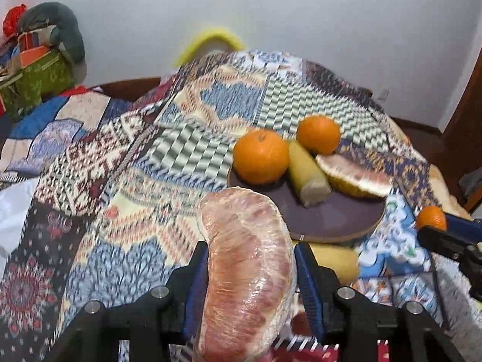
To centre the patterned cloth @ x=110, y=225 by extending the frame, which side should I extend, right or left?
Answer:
left
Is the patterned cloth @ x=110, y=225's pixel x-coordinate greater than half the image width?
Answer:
no
